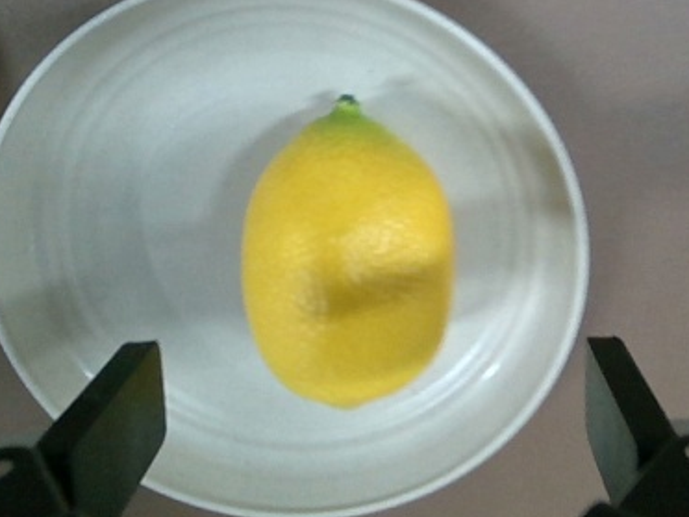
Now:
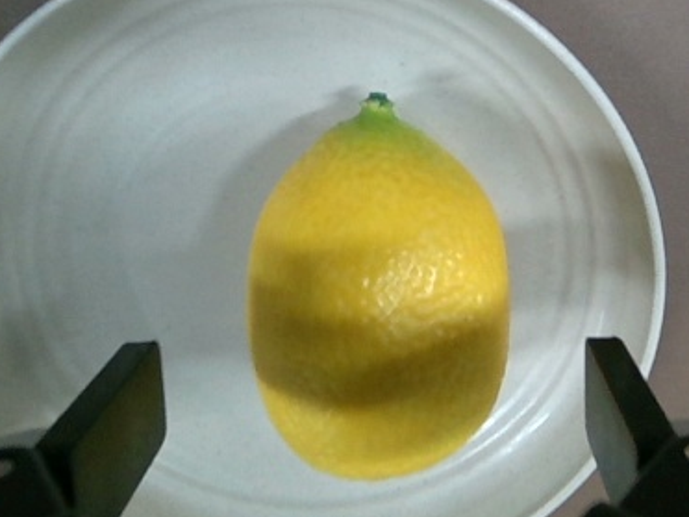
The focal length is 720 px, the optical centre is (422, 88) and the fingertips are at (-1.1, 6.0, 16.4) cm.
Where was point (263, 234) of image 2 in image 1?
[254, 207]
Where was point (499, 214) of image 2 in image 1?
[448, 192]
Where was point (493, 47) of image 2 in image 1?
[443, 57]
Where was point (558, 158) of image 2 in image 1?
[500, 149]
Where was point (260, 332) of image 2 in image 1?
[252, 287]
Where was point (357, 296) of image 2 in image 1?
[325, 252]
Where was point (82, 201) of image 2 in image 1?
[108, 186]
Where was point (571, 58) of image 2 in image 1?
[504, 68]
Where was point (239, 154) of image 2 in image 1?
[238, 146]
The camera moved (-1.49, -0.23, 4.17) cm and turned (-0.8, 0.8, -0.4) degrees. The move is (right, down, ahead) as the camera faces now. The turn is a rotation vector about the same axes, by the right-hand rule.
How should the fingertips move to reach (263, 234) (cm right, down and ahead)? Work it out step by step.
Same point in image 1: (254, 207)
Lens distortion: small
Without the rotation = (254, 207) rotated by (0.8, -0.8, 0.4) degrees = (243, 196)
Shift in y = 196 - 234 = -38 px
Pixels from centre = 196 - 88 = 108 px
Depth = (focal length · move down - pixels from centre · move ahead) / shift = (720 · (-0.23) - 108 · 4.17) / (-38) = (-165.6 - 450.36) / (-38) = -615.96 / (-38) = 16.2 cm
Right of the camera = (x - centre x) · depth / focal length = (263 - 422) · 16.2 / 720 = -3.6 cm
Down from the camera = (y - centre y) · depth / focal length = (234 - 88) · 16.2 / 720 = 3.3 cm
Offset = (right, down, depth) - fingertips = (-3.6, 3.3, 16.2) - (-1.1, 6.0, 16.4) = (-2.5, -2.7, -0.2) cm
Between the fingers? no
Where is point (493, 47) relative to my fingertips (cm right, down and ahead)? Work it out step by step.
Same point in image 1: (443, 57)
Lens distortion: small
Without the rotation = (443, 57) rotated by (0.8, -0.8, 0.4) degrees = (433, 47)
Shift in x = 433 - 493 = -60 px
Pixels from centre = 433 - 422 = 11 px
Depth = (focal length · move right - pixels from centre · move ahead) / shift = (720 · (-1.49) - 11 · 4.17) / (-60) = (-1072.8 - 45.87) / (-60) = -1118.67 / (-60) = 18.6 cm
Right of the camera = (x - centre x) · depth / focal length = (493 - 422) · 18.6 / 720 = 1.8 cm
Down from the camera = (y - centre y) · depth / focal length = (47 - 88) · 18.6 / 720 = -1.1 cm
Offset = (right, down, depth) - fingertips = (1.8, -1.1, 18.6) - (-1.1, 6.0, 16.4) = (2.9, -7.1, 2.2) cm
Between the fingers? no
